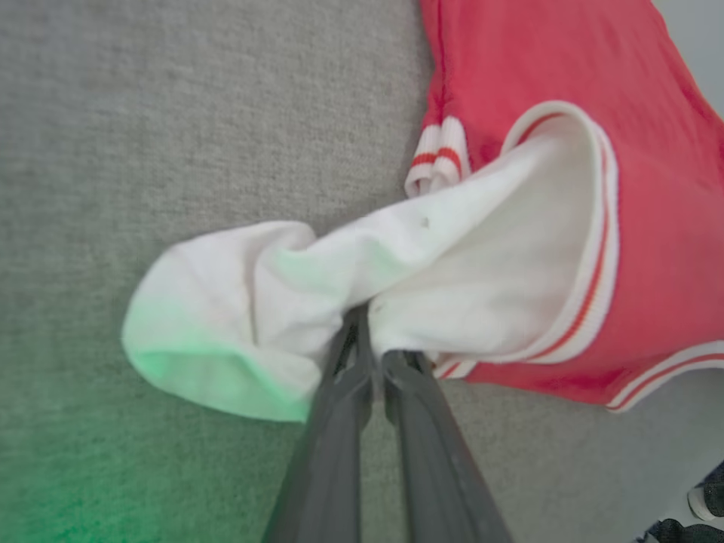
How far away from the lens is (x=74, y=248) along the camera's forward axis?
0.076 m

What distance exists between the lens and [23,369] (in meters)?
0.071

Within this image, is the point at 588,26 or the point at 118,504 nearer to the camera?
the point at 118,504

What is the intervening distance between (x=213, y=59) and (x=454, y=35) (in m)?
0.078

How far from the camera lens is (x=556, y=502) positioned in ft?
0.418

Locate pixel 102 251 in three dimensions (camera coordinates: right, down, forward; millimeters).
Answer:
(-53, -4, 78)

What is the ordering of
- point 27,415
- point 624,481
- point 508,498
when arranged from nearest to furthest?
point 27,415 → point 508,498 → point 624,481

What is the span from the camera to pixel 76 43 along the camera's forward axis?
0.266 ft

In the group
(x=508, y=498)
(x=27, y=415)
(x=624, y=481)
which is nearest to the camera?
(x=27, y=415)

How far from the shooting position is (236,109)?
93mm

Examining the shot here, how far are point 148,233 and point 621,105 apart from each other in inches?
8.30

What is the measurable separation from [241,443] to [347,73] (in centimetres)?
10.2

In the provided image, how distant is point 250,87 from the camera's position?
0.312 ft

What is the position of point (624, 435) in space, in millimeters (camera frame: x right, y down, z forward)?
(112, 70, 154)

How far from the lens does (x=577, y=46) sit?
162 mm

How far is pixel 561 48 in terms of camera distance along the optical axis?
0.503 feet

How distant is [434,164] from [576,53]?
0.385 ft

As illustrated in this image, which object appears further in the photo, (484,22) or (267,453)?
(484,22)

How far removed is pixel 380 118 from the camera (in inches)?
4.31

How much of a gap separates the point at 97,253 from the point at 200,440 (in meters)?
0.045

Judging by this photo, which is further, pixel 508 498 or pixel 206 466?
pixel 508 498

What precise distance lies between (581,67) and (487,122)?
83mm

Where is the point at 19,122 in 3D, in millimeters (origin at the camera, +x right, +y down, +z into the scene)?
(-70, -30, 75)
